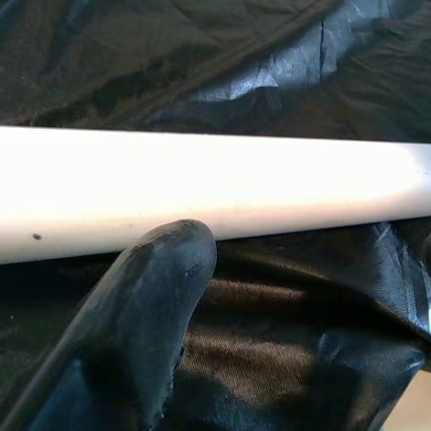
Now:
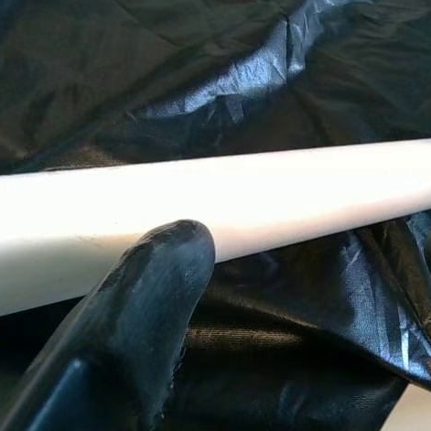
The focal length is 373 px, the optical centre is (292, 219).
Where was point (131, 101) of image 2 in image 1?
[186, 86]
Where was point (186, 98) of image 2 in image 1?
[231, 86]
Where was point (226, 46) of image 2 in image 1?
[267, 43]
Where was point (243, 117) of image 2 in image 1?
[281, 108]
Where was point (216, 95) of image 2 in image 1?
[257, 86]
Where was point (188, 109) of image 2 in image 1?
[232, 96]
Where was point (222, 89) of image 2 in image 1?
[263, 81]
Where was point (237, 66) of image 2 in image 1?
[276, 62]
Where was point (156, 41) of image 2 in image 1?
[206, 39]
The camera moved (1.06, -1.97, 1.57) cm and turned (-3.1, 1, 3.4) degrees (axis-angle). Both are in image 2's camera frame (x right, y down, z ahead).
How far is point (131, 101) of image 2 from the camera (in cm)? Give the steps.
Same point in image 1: (186, 86)
Lens distortion: small
Corrected for the turn = (186, 86) rotated by (3.1, -1, -3.4) degrees = (168, 69)
Shift in x = 168 - 131 = 37 px
Pixels from centre = 168 - 292 = -124 px
Depth = (focal length · move right - pixels from centre · move ahead) / shift = (373 · 1.06 - (-124) · 1.57) / 37 = (395.38 - (-194.68)) / 37 = 590.06 / 37 = 15.9 cm
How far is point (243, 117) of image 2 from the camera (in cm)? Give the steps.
Same point in image 1: (281, 108)
Lens distortion: small
Corrected for the turn = (281, 108) rotated by (3.1, -1, -3.4) degrees = (267, 87)
Shift in y = 87 - 117 = -30 px
Pixels from centre = 87 - 219 = -132 px
Depth = (focal length · move down - pixels from centre · move ahead) / shift = (373 · (-1.97) - (-132) · 1.57) / (-30) = (-734.81 - (-207.24)) / (-30) = -527.57 / (-30) = 17.6 cm
